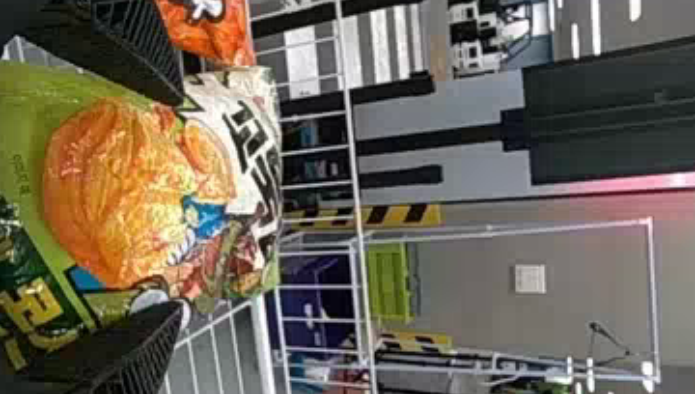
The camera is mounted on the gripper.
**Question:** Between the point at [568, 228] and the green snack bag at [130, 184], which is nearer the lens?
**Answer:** the green snack bag at [130, 184]

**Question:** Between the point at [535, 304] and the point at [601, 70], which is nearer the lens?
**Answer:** the point at [601, 70]

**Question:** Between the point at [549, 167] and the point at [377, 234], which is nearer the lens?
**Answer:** the point at [549, 167]

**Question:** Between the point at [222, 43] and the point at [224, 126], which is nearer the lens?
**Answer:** the point at [224, 126]

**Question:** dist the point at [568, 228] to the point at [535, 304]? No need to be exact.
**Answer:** 45 cm

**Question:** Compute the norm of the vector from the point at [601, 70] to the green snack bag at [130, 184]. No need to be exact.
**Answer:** 123 cm

